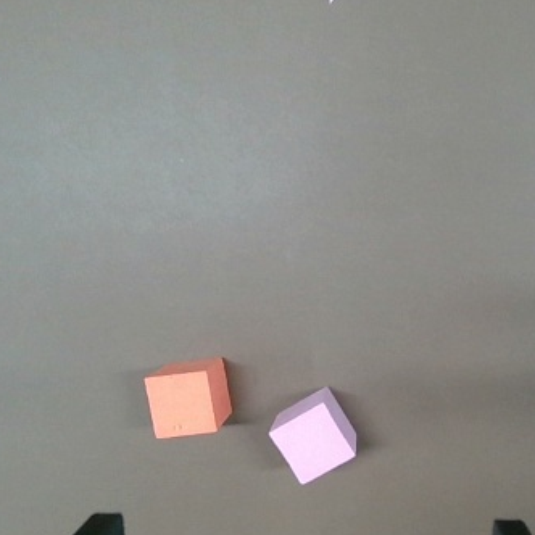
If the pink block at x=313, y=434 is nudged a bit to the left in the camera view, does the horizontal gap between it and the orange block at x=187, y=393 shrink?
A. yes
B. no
A.
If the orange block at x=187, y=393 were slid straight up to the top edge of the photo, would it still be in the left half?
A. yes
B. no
A.
